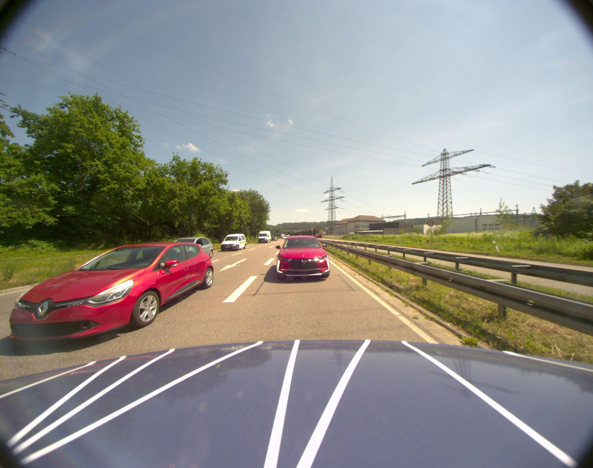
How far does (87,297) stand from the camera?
10.4 feet

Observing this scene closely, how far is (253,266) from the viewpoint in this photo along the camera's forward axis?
1110cm

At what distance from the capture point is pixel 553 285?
4.91 meters

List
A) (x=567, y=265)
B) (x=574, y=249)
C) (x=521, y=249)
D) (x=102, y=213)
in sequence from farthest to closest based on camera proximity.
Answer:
(x=102, y=213)
(x=521, y=249)
(x=574, y=249)
(x=567, y=265)

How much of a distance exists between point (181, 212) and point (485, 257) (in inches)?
1052

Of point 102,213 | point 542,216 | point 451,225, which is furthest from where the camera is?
point 451,225

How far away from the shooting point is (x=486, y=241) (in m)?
24.0

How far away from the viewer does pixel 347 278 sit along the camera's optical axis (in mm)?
7646

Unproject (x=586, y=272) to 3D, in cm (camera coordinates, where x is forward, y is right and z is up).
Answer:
(983, 1361, -171)

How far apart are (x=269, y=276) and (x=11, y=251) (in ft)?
62.1

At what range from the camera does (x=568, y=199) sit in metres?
21.8

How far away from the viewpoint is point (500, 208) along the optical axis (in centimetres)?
2636

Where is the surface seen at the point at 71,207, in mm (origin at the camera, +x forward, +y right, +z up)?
(17021, -18487, 2349)

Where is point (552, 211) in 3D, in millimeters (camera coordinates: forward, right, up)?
(20995, 25717, 2524)

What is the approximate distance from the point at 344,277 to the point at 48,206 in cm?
2349

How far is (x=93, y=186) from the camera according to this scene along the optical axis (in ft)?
63.5

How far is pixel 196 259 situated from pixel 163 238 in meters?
34.3

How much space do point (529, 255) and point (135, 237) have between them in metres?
41.6

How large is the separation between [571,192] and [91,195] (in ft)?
156

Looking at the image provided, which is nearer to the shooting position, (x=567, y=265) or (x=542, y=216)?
(x=567, y=265)

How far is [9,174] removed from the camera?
48.5 feet

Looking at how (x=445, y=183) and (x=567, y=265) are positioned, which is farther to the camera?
(x=445, y=183)

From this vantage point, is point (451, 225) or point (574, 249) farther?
point (451, 225)
